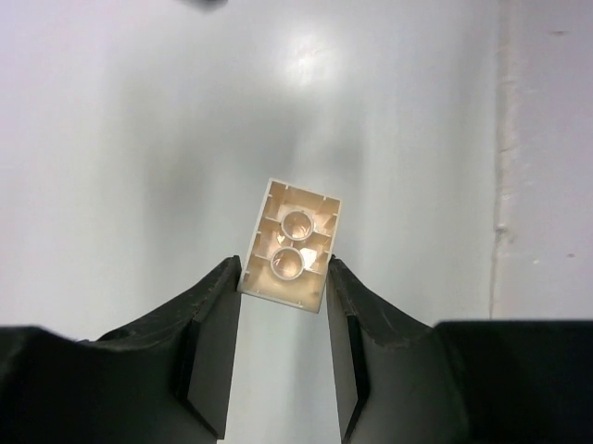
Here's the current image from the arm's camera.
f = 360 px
Operator: What is the distance between the camera and the small tan plastic brick at (284, 272) (cm)?
Robot: 14.3 centimetres
Operator: How much length does the small tan plastic brick at (284, 272) have (cm)?
Robot: 4.7 centimetres
Operator: Can you estimate how wide the small tan plastic brick at (284, 272) actually is (cm)?
Robot: 3.2 centimetres
